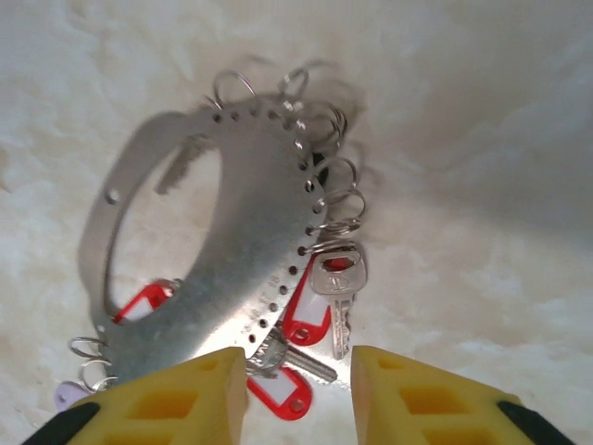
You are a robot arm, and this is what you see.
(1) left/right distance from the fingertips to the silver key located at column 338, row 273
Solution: 19 mm right.
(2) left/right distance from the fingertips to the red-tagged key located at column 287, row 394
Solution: 5 mm left.
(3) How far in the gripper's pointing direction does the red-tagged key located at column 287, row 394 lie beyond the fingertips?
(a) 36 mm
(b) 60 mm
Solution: (b)
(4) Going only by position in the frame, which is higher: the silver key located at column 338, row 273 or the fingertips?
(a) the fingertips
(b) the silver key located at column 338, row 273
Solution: (b)
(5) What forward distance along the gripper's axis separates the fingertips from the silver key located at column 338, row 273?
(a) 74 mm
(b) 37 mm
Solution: (a)
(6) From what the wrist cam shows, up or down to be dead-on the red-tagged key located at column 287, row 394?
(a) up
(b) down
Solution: (b)
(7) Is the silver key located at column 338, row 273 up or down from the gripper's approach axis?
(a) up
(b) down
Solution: (b)
